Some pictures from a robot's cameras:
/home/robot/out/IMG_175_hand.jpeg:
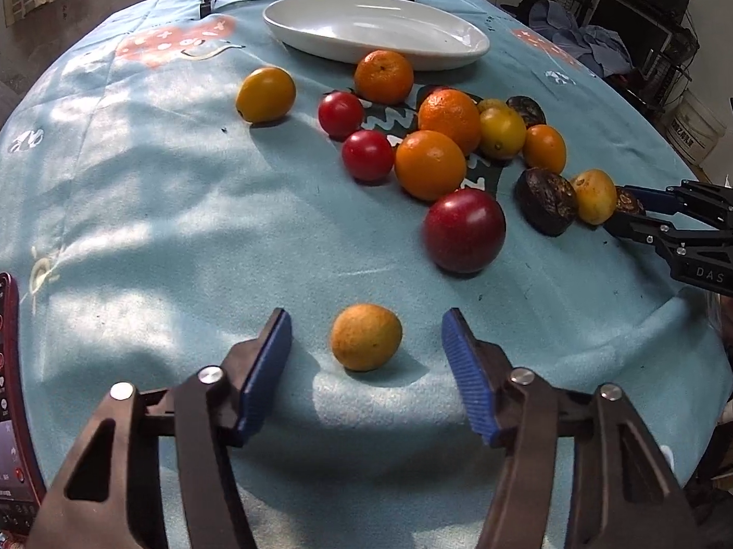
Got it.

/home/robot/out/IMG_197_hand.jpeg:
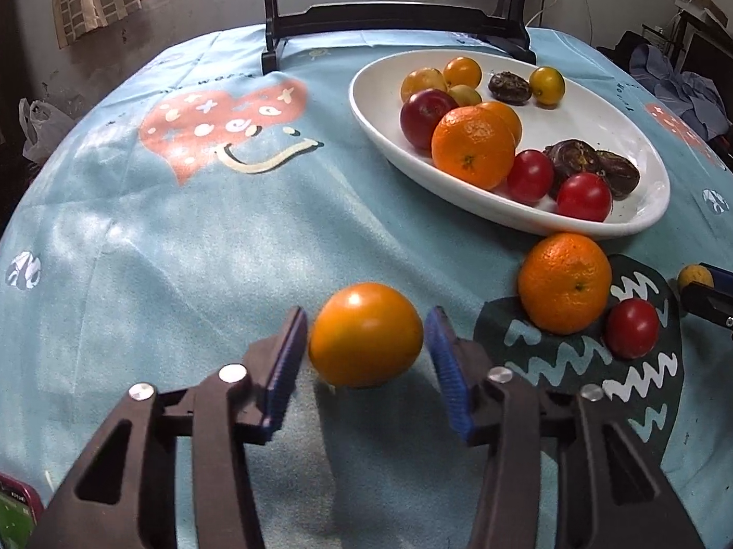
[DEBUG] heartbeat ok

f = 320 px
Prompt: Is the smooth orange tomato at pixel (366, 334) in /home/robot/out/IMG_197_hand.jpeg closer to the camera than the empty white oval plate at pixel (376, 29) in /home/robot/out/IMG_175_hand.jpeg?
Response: Yes

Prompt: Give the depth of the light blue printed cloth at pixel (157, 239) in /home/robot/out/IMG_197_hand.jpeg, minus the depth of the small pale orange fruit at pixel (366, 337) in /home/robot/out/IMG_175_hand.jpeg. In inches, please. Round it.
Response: 2

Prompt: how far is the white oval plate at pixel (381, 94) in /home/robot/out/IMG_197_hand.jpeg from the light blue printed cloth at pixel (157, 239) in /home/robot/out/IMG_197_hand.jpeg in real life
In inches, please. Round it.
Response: 8

